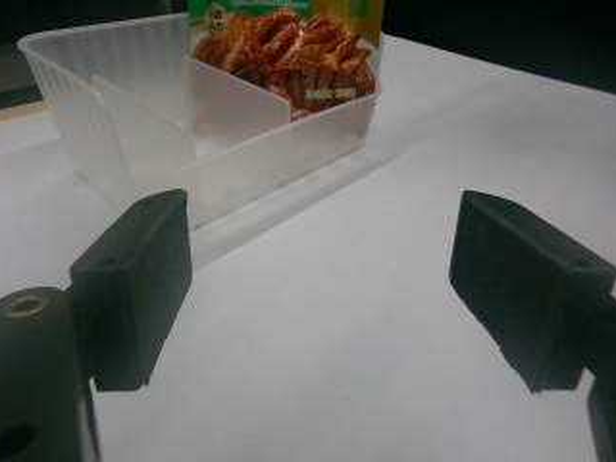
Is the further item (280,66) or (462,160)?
(462,160)

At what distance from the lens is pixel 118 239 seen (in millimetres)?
81

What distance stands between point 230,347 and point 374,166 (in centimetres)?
20.9

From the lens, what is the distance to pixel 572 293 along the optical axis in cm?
7.3

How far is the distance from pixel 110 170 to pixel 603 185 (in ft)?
1.25

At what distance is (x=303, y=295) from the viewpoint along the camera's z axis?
22.9 cm

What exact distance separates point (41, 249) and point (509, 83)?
56.0cm

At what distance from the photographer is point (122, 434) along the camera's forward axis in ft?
0.53

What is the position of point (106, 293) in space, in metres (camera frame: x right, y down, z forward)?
(-0.035, 0.011, 0.071)

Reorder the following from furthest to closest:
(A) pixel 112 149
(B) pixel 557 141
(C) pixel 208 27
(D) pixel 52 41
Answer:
(B) pixel 557 141
(C) pixel 208 27
(D) pixel 52 41
(A) pixel 112 149

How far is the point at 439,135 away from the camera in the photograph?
0.41 m

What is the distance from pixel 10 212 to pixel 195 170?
139mm

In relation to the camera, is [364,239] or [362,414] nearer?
[362,414]

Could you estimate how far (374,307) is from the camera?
0.743 ft

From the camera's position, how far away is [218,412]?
0.563ft

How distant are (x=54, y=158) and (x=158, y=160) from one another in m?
0.12

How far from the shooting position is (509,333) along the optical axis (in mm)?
88

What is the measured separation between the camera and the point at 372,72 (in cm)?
34.4

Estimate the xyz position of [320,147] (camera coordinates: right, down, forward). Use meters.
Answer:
(0.009, -0.063, 0.315)

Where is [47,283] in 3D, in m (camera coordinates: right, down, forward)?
(-0.141, 0.029, 0.220)

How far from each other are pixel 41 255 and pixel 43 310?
0.20m

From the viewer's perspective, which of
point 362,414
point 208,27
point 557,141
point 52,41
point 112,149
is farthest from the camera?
point 557,141

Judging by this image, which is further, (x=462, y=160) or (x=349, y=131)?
(x=462, y=160)
